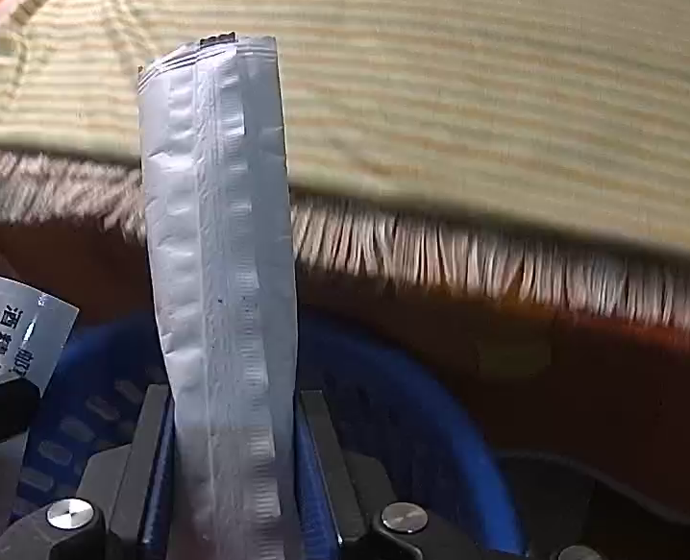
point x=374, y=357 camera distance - 22.1 cm
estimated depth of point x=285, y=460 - 10.8 cm
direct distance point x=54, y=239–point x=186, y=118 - 13.4 cm
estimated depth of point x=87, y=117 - 24.3 cm
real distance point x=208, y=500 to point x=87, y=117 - 20.3 cm
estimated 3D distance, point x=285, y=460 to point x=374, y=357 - 11.5 cm
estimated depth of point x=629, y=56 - 20.8 cm
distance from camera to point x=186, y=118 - 14.0 cm
